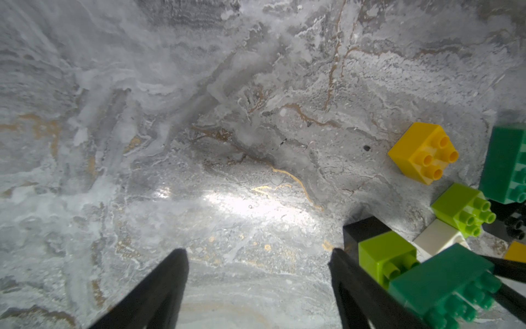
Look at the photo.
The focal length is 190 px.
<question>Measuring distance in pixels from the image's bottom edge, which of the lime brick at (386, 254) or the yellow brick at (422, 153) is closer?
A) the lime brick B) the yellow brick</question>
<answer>A)</answer>
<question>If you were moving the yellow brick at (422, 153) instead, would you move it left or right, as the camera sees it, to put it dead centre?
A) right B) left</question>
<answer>B)</answer>
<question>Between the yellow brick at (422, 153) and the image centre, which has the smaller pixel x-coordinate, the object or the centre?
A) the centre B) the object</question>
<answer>A)</answer>
